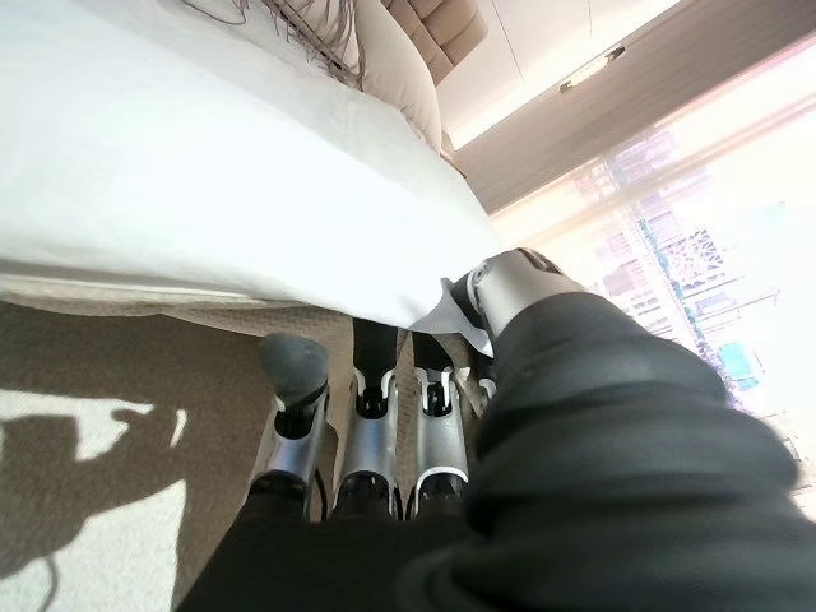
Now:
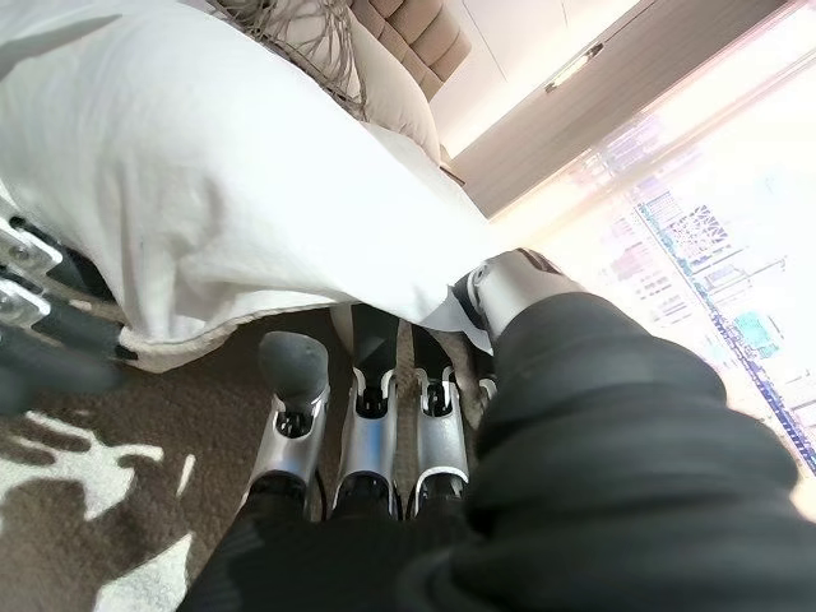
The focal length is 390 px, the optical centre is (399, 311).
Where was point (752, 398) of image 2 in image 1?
hidden
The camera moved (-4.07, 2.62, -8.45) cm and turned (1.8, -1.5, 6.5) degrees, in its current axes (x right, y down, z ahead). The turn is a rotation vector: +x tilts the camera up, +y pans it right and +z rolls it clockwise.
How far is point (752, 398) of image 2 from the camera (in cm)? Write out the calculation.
Match in image 1: hidden, so can't triangulate
Depth ≈ 251.5 cm
